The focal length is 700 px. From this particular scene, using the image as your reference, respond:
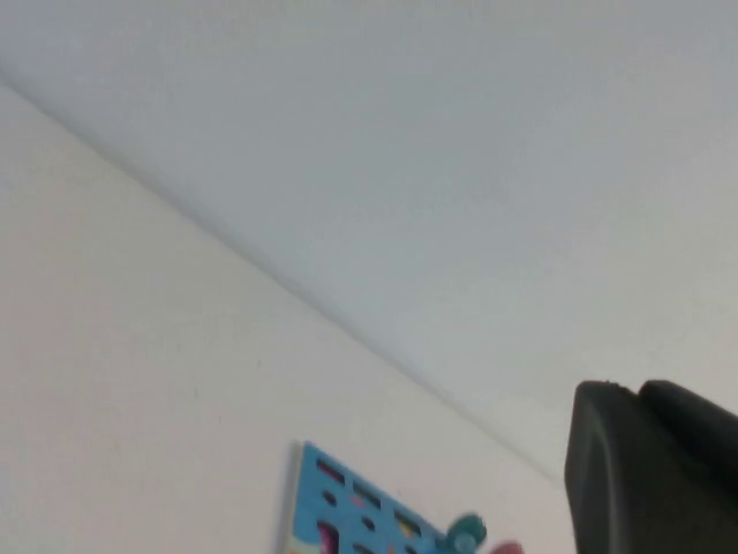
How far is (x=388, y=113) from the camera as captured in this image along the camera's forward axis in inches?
27.31

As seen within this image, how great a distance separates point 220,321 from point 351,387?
14.9 cm

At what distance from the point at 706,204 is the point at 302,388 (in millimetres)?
462

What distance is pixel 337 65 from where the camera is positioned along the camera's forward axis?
67.4 centimetres

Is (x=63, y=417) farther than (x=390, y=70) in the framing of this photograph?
No

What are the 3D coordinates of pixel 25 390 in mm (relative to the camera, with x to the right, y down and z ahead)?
(-176, 55, 361)

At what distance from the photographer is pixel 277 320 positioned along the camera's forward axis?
0.685 metres

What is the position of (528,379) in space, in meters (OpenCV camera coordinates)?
(0.186, 0.113, 0.832)

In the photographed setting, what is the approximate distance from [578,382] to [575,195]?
0.232 metres

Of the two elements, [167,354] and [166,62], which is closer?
[167,354]

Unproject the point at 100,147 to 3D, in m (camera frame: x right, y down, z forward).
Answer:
(-0.269, -0.136, 0.703)

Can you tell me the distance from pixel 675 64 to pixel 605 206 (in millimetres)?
149

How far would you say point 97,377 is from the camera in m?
0.410

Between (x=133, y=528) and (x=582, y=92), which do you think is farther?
(x=582, y=92)

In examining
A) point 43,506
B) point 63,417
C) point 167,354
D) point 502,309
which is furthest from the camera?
point 502,309

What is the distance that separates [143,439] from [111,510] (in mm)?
64

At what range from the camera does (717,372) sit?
0.835 m

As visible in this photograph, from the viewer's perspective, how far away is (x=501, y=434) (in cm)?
84.8

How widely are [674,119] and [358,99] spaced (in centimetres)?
31.0

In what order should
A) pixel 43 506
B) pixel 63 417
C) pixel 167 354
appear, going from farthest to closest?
1. pixel 167 354
2. pixel 63 417
3. pixel 43 506

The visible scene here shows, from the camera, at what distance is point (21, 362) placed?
1.235 ft

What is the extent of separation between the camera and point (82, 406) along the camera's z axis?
1.250ft

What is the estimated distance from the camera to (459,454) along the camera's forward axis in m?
0.720
